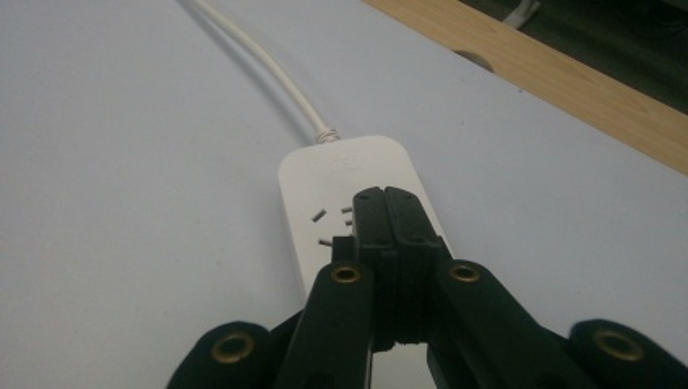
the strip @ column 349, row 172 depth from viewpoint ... 6.6 in.
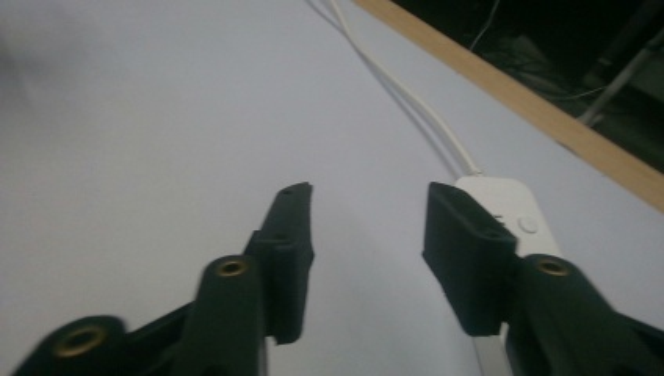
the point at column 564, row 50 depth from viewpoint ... 64.8 in.
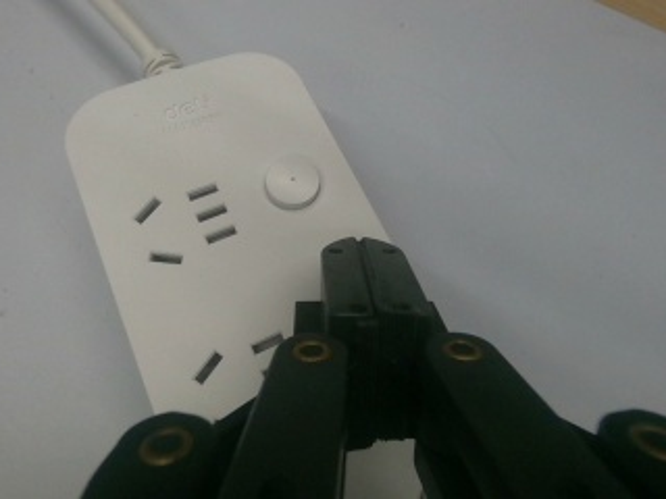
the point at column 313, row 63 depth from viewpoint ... 6.6 in.
